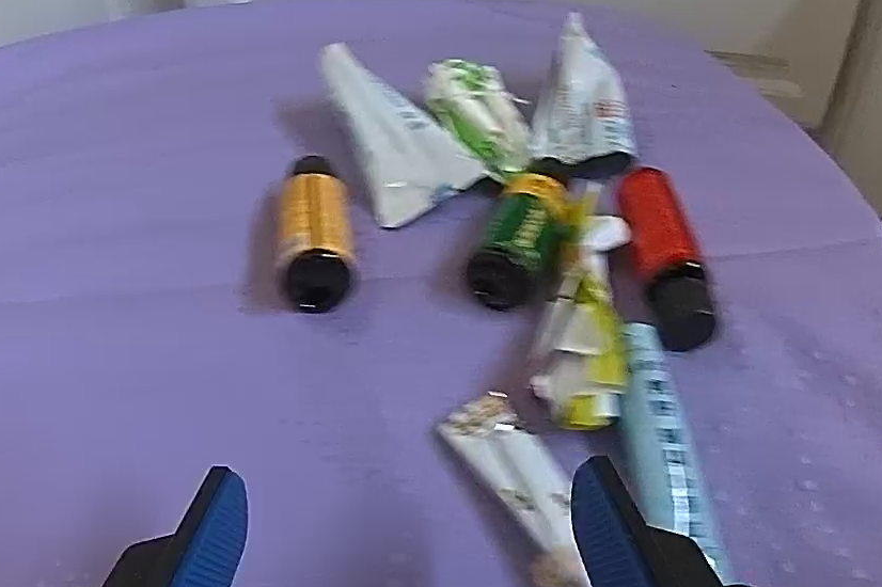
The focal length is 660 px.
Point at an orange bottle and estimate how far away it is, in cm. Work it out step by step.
Position in the image: (316, 231)
Edges: (277, 237), (352, 232)
Apparent size = √((352 − 277)² + (237 − 232)²) = 75 px
Real size ≈ 2.5 cm
Depth = focal length × real size ÷ apparent size = 660 × 2.5 ÷ 75 = 22.0 cm
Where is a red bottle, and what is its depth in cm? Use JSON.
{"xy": [663, 239], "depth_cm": 20.4}
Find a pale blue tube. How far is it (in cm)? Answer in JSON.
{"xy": [666, 442], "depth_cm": 15.6}
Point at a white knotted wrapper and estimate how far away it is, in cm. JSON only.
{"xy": [522, 490], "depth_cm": 15.4}
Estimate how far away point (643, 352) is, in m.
0.172
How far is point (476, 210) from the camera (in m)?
0.246
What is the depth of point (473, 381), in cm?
18.8
